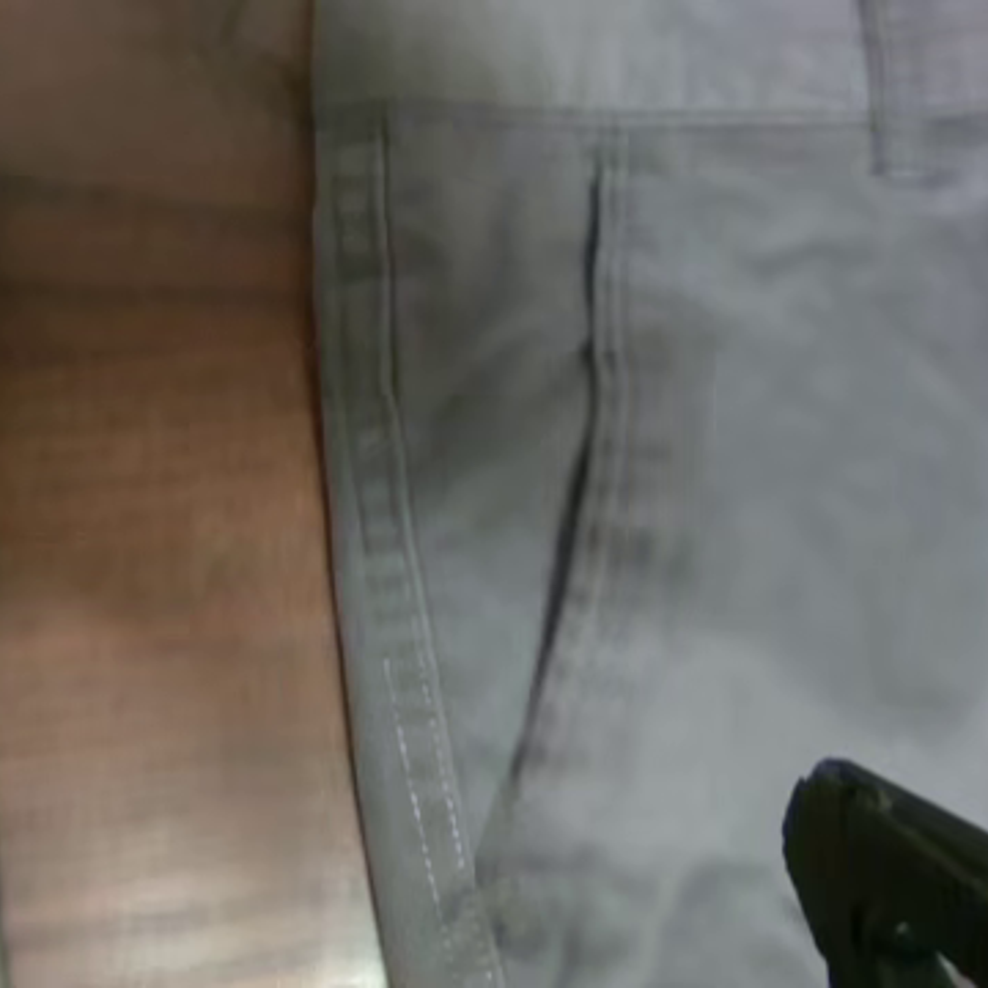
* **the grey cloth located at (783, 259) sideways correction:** 9 centimetres to the right
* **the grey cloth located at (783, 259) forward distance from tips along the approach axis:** 12 centimetres
